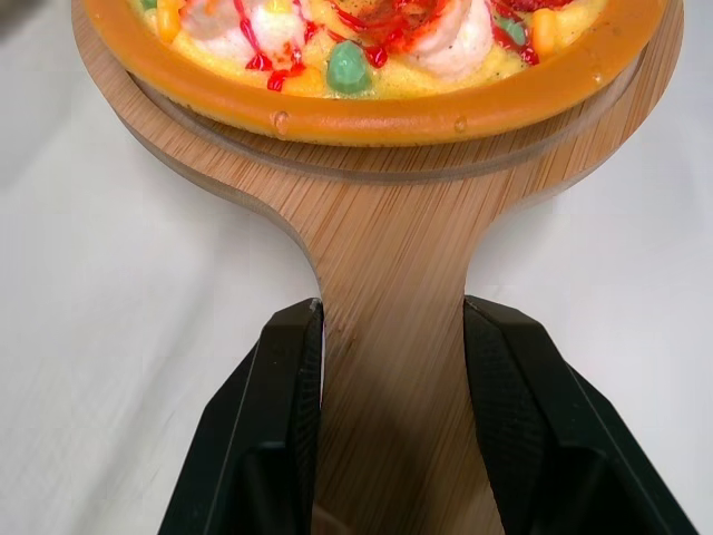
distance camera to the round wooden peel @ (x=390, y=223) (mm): 103
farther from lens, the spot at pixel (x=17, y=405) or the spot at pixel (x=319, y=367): spot at pixel (x=17, y=405)
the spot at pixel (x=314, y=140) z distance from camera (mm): 95
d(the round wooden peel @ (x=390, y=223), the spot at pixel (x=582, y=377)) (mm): 53
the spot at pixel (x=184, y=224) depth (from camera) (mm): 173
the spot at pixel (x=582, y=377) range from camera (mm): 67
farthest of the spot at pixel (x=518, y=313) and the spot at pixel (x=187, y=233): spot at pixel (x=187, y=233)
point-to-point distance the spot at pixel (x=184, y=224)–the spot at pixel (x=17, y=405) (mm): 82
